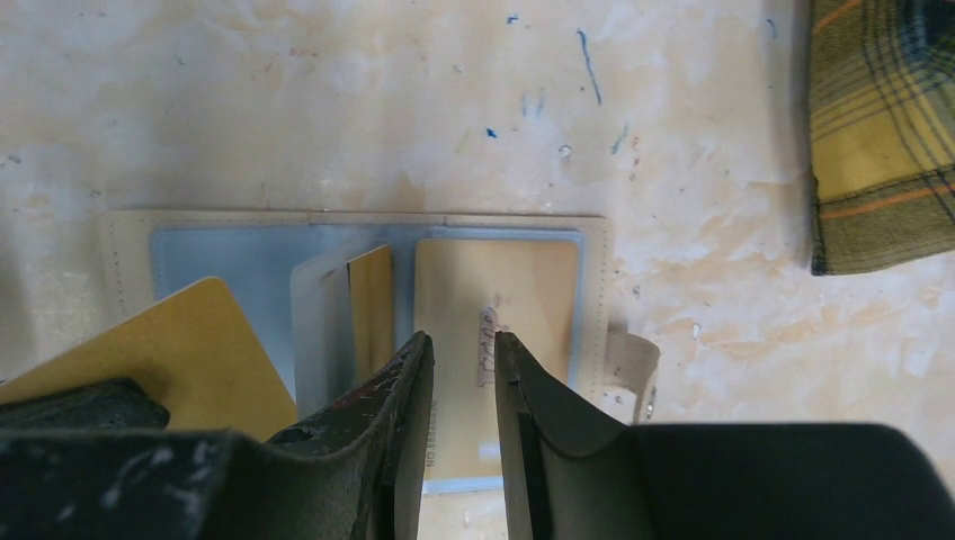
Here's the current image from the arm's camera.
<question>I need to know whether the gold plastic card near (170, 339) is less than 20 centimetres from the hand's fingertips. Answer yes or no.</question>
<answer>Yes</answer>
